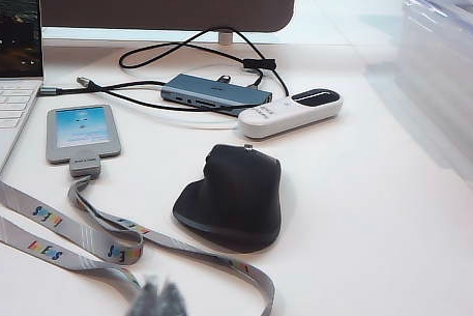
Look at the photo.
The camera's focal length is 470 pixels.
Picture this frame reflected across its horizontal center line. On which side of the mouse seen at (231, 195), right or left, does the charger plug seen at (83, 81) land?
Left.

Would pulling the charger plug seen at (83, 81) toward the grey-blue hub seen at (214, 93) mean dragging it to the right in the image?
Yes.

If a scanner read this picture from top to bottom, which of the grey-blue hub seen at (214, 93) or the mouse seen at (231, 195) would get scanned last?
The mouse.

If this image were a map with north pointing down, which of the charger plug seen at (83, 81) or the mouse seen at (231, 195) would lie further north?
The mouse.

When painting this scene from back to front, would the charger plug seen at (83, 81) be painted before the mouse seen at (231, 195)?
Yes.

